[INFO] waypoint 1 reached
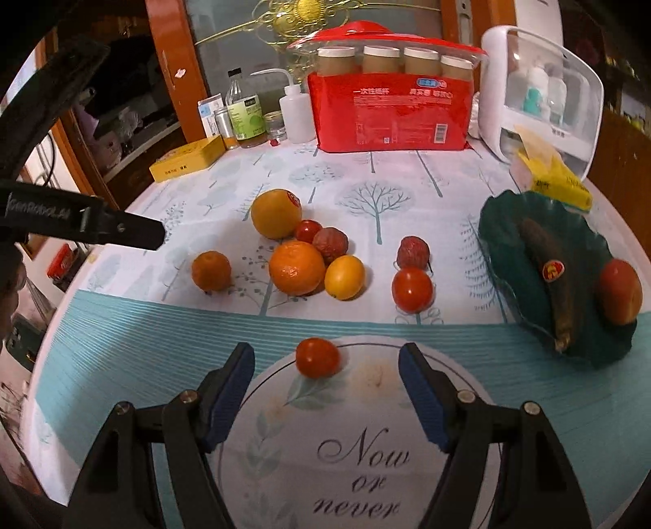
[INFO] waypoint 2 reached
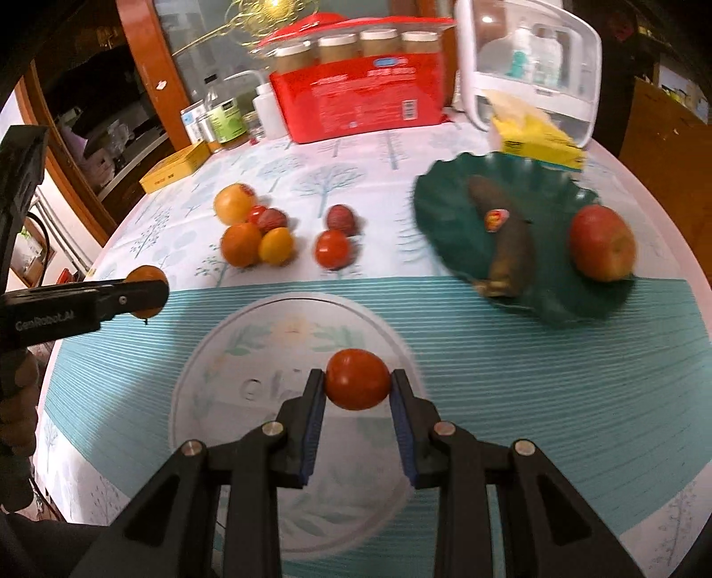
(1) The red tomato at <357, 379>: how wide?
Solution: about 2.8 cm
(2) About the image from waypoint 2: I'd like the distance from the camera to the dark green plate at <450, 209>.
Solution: about 24.3 cm
